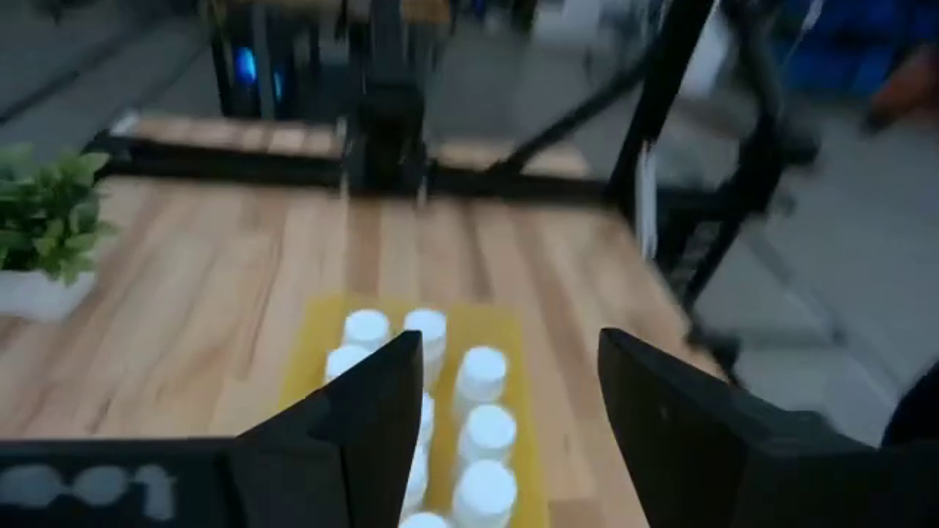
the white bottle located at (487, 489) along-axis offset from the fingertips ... 14 cm
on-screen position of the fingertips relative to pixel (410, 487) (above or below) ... above
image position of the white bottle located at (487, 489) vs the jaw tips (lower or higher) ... lower
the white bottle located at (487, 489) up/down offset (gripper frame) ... 18 cm down
